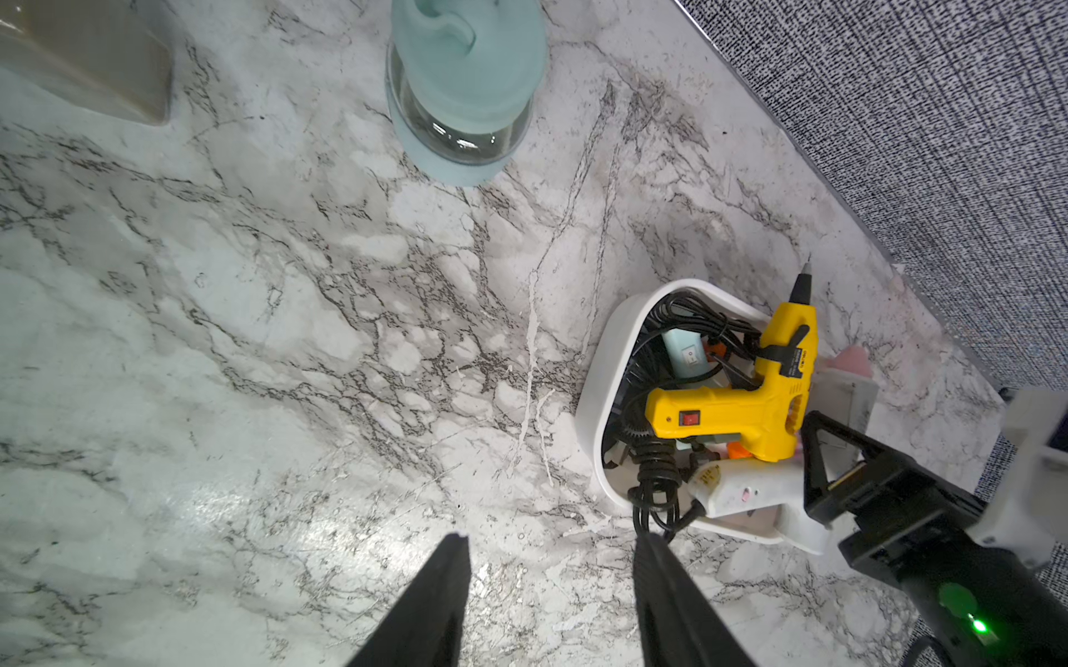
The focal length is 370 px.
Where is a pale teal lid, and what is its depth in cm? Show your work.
Location: (473, 49)
Opposite edges: (404, 66), (544, 66)
Size in the image = 544 - 404 = 140 px
Real size: about 6.1 cm
Depth = focal length * real size / size in the image = 370 * 6.1 / 140 = 16.1 cm
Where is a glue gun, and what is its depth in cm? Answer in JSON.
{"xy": [762, 413], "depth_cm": 25.3}
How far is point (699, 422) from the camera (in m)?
0.244
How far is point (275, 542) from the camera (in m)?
0.252
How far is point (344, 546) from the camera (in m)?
0.267
